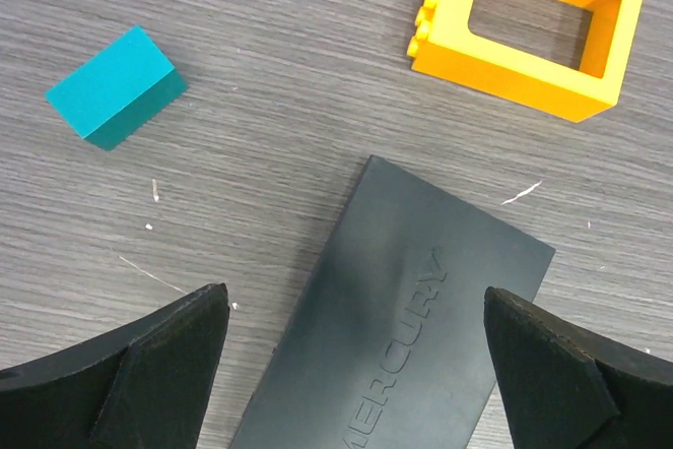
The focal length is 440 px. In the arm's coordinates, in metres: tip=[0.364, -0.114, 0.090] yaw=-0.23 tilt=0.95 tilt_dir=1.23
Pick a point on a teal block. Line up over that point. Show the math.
Teal block: at (119, 90)
Where the gripper would land: (340, 294)
Error right in the image ~ -0.095 m
Error up in the image ~ 0.086 m
Image right, in the arm's axes = (cos(yaw), sin(yaw)) = (cos(-0.23), sin(-0.23)) = (0.974, -0.228)
Image up, in the arm's axes = (-sin(yaw), cos(yaw)) = (0.228, 0.974)
Move = error right * image right + error up * image up = -0.095 * (0.974, -0.228) + 0.086 * (0.228, 0.974) = (-0.073, 0.105) m
Goal = tip + move = (0.364, -0.114) + (-0.073, 0.105) = (0.291, -0.009) m
Length of the move = sqrt((-0.073)**2 + 0.105**2) = 0.128 m
Lined up before moving (within 0.02 m)? 0.128 >= 0.02, so no
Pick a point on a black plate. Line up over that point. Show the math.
Black plate: at (369, 398)
Where the gripper would land: (340, 294)
Error right in the image ~ 0.014 m
Error up in the image ~ -0.047 m
Image right, in the arm's axes = (cos(yaw), sin(yaw)) = (cos(-0.23), sin(-0.23)) = (0.974, -0.228)
Image up, in the arm's axes = (-sin(yaw), cos(yaw)) = (0.228, 0.974)
Move = error right * image right + error up * image up = 0.014 * (0.974, -0.228) + (-0.047) * (0.228, 0.974) = (0.003, -0.049) m
Goal = tip + move = (0.364, -0.114) + (0.003, -0.049) = (0.367, -0.163) m
Length of the move = sqrt(0.003**2 + (-0.049)**2) = 0.049 m
Lined up before moving (within 0.02 m)? 0.049 >= 0.02, so no
